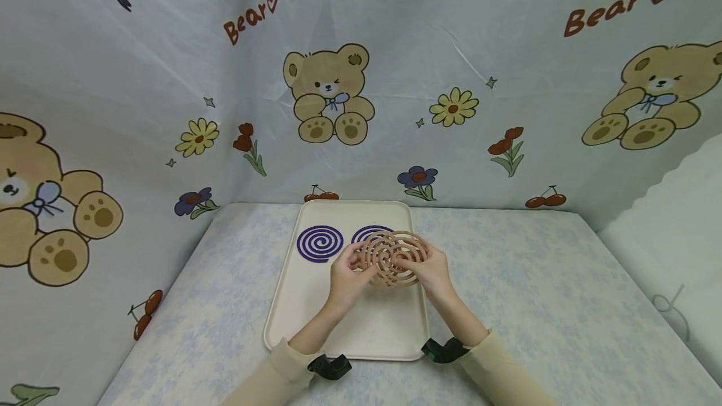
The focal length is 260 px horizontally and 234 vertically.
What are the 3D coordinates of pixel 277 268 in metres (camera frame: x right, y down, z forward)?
(-0.183, 0.167, 0.603)

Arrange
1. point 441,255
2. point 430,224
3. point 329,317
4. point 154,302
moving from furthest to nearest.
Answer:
point 430,224 > point 154,302 > point 441,255 > point 329,317

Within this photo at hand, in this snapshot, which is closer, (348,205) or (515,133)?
(515,133)

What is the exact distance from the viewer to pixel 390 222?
711 mm

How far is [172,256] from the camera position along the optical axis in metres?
0.586

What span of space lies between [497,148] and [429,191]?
0.642 feet

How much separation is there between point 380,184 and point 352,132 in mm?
174

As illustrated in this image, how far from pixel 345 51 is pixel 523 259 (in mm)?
615

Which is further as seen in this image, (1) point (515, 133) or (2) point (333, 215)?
(2) point (333, 215)

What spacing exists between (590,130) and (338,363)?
2.328 feet

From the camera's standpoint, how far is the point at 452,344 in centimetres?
41.5

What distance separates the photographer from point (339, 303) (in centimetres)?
41.2

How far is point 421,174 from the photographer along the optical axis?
0.660 m

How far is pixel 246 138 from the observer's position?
0.642 m

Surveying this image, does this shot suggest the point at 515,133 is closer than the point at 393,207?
Yes

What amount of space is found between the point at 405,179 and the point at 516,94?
30.0 centimetres

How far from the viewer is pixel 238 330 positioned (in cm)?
50.8

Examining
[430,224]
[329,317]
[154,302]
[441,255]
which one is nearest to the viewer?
[329,317]

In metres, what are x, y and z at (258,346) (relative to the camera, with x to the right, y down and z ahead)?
(-0.179, 0.287, 0.478)

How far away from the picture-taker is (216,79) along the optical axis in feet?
1.536

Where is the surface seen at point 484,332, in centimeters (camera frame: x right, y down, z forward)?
(18.7, 21.2, 39.1)

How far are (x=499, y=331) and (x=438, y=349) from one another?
166mm

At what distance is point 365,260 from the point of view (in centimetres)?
45.2
